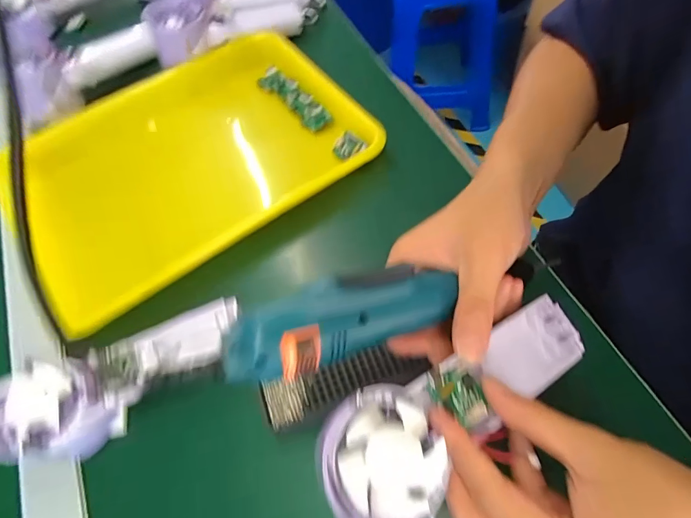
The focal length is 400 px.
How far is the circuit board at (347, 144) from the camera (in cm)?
41.7
